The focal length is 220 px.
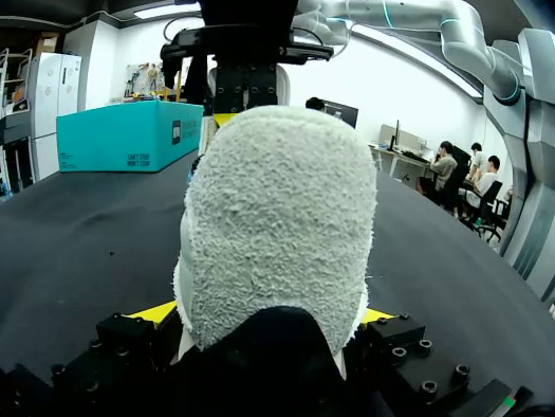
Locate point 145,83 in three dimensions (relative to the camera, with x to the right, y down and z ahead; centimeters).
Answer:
(-193.4, -192.9, 254.1)

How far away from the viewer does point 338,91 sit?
9.341 ft

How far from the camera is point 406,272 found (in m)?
0.195

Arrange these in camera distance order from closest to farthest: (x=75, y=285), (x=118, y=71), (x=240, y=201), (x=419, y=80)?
(x=240, y=201) < (x=75, y=285) < (x=118, y=71) < (x=419, y=80)

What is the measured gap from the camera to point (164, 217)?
232mm

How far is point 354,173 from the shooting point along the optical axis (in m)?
0.064

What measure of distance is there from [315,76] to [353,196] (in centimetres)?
329.6

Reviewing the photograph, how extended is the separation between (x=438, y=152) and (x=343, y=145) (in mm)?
4161

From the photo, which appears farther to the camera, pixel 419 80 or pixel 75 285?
pixel 419 80

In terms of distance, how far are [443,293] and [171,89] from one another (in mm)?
2811

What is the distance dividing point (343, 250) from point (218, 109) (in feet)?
0.415

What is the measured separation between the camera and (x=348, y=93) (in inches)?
112.96

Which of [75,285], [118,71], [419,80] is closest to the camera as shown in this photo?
[75,285]

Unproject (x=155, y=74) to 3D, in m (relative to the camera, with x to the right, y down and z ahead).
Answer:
(-1.752, -2.029, 2.524)

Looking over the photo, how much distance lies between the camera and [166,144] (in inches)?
16.10

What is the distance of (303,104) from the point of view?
9.345 ft

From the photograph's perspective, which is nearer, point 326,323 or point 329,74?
point 326,323

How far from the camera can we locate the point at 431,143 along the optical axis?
3.225m

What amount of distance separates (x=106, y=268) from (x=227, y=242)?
15.1 centimetres

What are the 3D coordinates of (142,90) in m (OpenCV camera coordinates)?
(-1.993, -1.825, 2.576)

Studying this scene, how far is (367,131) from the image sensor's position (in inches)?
121.85

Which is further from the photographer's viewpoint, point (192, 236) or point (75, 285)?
point (75, 285)

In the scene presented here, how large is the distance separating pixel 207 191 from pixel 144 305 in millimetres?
111
